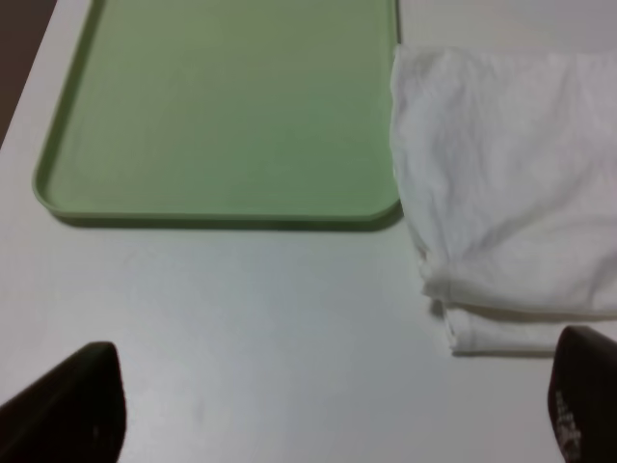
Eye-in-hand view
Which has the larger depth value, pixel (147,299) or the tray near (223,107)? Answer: The tray near (223,107)
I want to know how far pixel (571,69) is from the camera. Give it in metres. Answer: 0.429 m
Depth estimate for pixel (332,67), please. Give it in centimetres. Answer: 45.6 cm
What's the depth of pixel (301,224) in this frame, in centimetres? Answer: 38.8 cm
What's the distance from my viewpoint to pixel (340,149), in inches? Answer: 16.3 in
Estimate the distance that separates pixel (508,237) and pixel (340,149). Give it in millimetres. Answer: 131 mm
